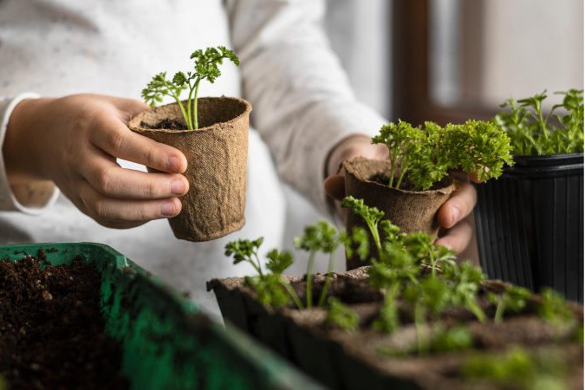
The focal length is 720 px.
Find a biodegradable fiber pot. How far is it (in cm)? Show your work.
Location: (206, 165)
Edge pixels: (199, 99), (217, 237)
Span in pixels = √((217 − 199)² + (237 − 99)²) = 139 px
Physical span ≈ 8.0 cm
Distance from the camera = focal length × physical span / span in pixels = 720 × 8.0 / 139 = 41.4 cm
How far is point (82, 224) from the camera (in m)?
0.583
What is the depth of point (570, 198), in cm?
40.2
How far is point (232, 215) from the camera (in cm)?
43.0
